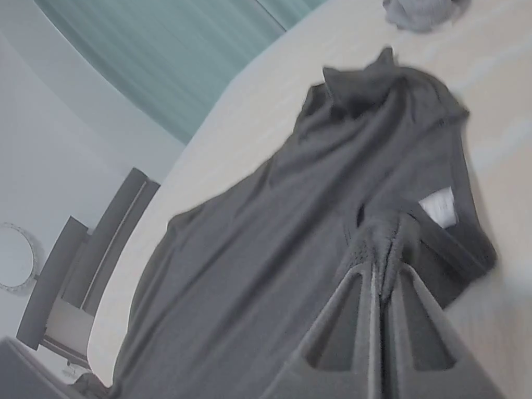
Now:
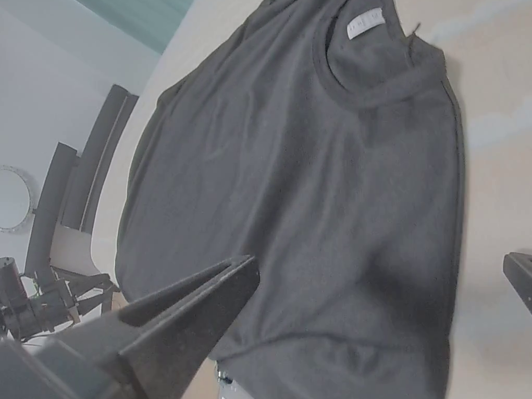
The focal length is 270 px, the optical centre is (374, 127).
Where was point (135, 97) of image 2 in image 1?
[155, 185]
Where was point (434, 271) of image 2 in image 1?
out of view
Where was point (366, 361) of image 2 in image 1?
out of view
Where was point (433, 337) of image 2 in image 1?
out of view
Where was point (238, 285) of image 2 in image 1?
on the gripper
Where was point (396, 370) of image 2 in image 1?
out of view
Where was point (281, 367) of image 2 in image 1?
out of view
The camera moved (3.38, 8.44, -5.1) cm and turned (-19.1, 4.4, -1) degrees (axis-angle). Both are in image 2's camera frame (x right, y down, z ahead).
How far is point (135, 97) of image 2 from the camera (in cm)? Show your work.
Match in image 1: (155, 185)
Lens distortion: too large to triangulate
Estimated depth ≈ 186.3 cm
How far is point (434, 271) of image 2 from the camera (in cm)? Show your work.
Match in image 1: out of view, so can't triangulate
Estimated depth ≈ 10.8 cm
